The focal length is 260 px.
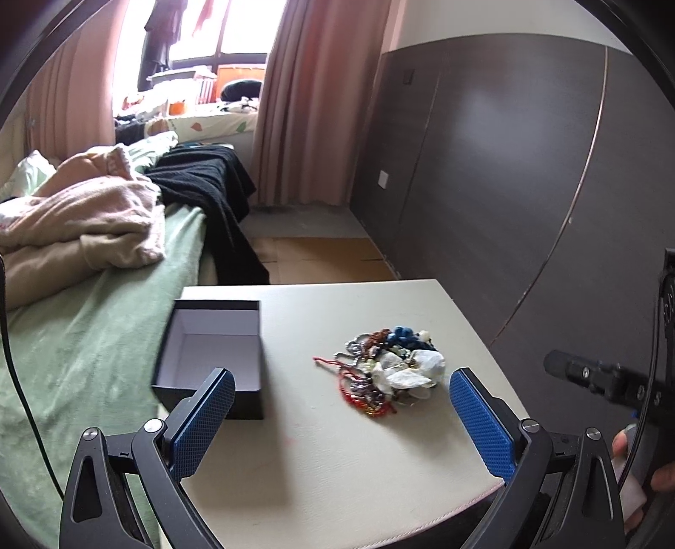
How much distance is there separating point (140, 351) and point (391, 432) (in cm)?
31.1

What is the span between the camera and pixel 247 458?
18.4 cm

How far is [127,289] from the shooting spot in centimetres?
32.2

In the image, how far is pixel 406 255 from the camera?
46.46 inches

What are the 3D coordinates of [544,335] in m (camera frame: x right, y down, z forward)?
(0.538, 0.147, 0.510)

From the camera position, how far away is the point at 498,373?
30.3 centimetres

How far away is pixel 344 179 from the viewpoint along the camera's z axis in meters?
1.642

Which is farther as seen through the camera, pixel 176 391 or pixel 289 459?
pixel 289 459

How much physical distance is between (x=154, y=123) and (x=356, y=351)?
1792mm

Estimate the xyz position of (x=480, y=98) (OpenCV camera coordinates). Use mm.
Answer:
(487, -620, 654)

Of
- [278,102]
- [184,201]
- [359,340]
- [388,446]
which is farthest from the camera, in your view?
[278,102]

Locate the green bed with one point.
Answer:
(84, 338)

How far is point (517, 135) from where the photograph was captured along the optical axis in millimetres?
555

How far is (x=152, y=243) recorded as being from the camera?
39.5 cm

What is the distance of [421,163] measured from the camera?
102.8cm

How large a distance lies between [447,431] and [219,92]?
8.442 ft

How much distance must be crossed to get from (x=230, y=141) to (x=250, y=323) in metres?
1.514

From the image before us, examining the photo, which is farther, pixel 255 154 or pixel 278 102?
pixel 255 154
